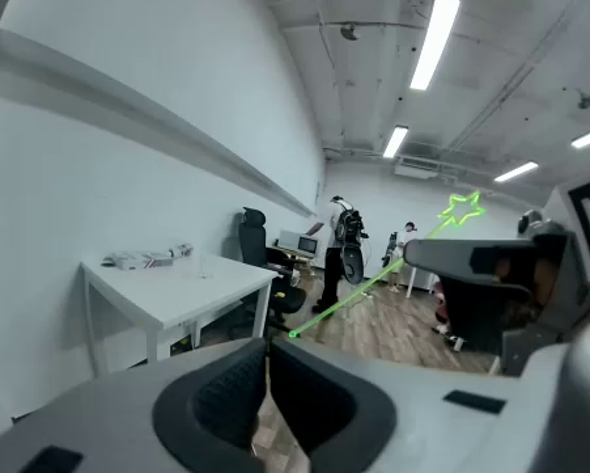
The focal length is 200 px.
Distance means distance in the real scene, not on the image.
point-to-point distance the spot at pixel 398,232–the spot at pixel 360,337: 307 cm
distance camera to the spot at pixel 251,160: 157 cm
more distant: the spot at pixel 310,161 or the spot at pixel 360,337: the spot at pixel 310,161
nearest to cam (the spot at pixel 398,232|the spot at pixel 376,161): the spot at pixel 398,232
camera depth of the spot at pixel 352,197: 533 cm
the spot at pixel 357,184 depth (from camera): 530 cm
